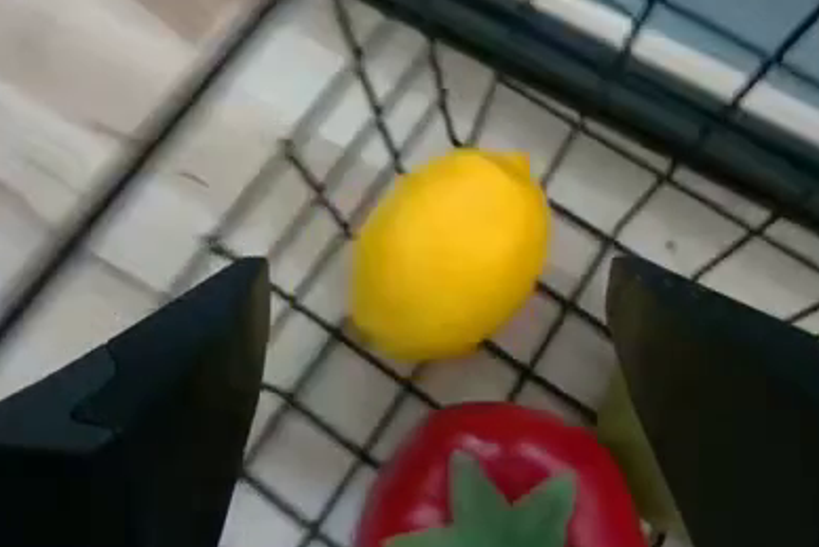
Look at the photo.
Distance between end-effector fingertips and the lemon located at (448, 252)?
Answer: That's about 0.072 m.
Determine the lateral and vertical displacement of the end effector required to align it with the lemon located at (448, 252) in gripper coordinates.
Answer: It's 0.004 m to the right and 0.026 m down in the gripper's frame.
